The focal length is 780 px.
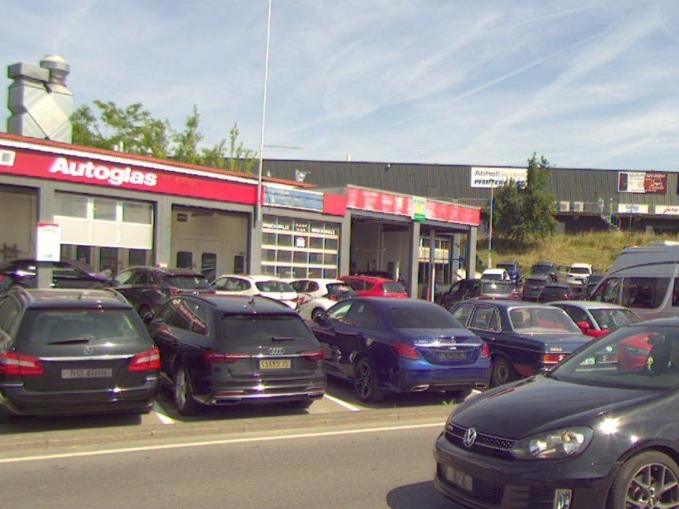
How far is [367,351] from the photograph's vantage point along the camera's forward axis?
36.0 feet

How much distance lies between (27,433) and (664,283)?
1248 centimetres

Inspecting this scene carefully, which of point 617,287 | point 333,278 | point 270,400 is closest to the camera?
point 270,400

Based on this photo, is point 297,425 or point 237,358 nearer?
point 297,425

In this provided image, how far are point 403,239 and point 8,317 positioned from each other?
33.2 meters

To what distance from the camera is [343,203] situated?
104 ft

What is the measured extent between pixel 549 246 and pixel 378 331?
202 feet

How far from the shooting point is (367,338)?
11055 millimetres

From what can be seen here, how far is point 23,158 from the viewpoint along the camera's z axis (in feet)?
73.8

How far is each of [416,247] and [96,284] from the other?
110ft

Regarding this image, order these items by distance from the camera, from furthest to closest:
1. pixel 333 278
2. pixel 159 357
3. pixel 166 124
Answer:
pixel 166 124
pixel 333 278
pixel 159 357

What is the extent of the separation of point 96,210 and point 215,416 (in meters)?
20.1

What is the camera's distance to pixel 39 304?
8.90 meters

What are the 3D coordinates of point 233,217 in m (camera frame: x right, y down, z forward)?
(-4.53, -1.50, 35.01)

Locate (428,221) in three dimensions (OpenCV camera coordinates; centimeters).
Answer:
(467, -167, 4012)

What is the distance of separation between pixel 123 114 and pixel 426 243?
19.8 m

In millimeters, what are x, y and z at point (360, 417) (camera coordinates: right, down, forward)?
(263, 1902, 9397)

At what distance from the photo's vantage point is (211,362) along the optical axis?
30.8 ft

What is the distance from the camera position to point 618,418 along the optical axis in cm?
487

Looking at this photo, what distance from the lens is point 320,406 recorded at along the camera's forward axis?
9786 millimetres

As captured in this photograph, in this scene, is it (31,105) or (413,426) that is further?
(31,105)

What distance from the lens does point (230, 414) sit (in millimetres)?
9300
